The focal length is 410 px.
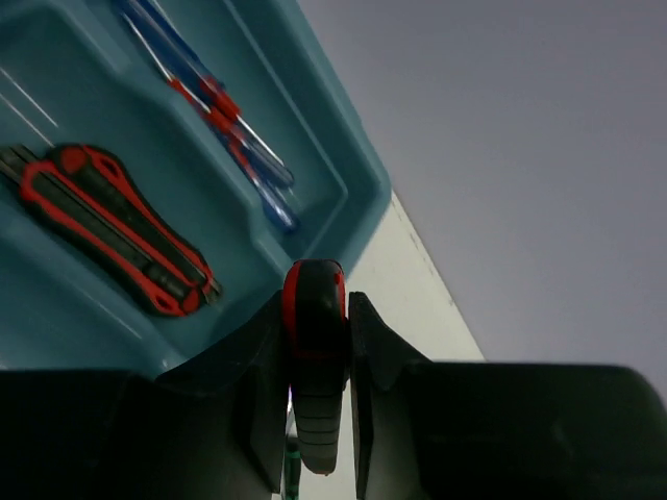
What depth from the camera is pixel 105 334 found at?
0.815 ft

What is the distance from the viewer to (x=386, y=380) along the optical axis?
0.227 feet

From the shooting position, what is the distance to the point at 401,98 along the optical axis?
472 millimetres

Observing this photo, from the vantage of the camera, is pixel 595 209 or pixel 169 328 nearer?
pixel 169 328

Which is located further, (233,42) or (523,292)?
(523,292)

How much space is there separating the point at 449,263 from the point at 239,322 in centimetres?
39.8

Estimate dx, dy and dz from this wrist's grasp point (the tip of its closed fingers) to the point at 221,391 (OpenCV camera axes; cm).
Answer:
(-1.1, 0.4, -9.0)

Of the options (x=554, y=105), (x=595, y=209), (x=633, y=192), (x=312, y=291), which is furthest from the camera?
(x=595, y=209)

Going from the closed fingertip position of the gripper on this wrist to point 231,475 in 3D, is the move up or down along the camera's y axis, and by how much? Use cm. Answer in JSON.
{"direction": "down", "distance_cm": 2.2}

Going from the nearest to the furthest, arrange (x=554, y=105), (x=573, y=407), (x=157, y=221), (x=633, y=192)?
(x=573, y=407)
(x=157, y=221)
(x=554, y=105)
(x=633, y=192)

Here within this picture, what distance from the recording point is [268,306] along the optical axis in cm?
12.4

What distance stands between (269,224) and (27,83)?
0.675 ft

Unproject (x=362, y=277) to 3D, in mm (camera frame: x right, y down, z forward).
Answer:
(33, 28, 518)

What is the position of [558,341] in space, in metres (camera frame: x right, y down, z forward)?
(0.364, 0.141, 0.662)

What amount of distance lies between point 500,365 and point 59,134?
12.39 inches

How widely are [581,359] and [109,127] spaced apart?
0.733m

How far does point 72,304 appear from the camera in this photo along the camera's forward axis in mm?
227

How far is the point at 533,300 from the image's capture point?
619 millimetres

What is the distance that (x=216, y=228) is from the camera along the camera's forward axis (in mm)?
328

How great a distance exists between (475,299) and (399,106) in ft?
1.165

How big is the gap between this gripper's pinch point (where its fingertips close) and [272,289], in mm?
211

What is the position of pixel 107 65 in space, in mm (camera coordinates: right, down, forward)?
(-145, -121, 255)

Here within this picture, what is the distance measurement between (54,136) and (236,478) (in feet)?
0.913

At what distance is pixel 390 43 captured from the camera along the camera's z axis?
0.431 meters

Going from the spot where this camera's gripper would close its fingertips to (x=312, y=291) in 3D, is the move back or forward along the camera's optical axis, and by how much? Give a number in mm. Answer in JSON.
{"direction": "back", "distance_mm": 33}

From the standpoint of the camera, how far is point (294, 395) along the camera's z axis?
13.5cm

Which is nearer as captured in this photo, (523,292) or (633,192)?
(633,192)
